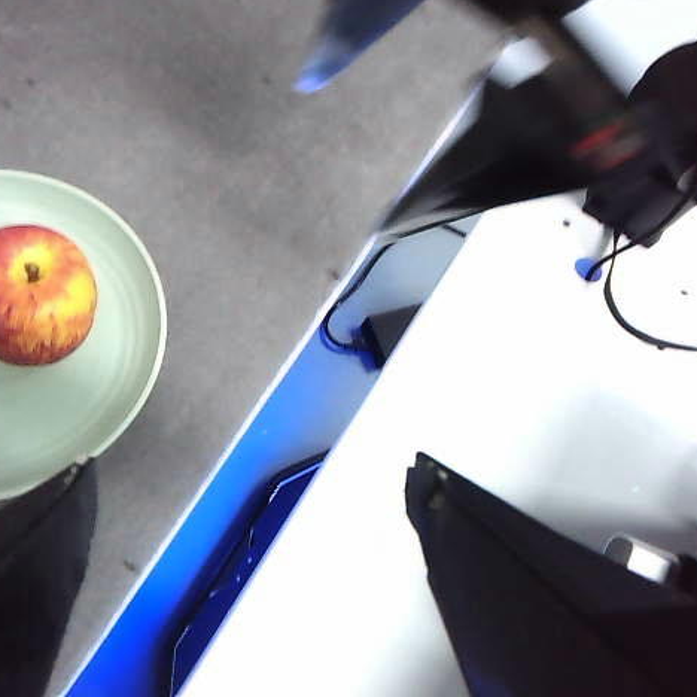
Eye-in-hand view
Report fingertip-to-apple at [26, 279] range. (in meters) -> 0.246
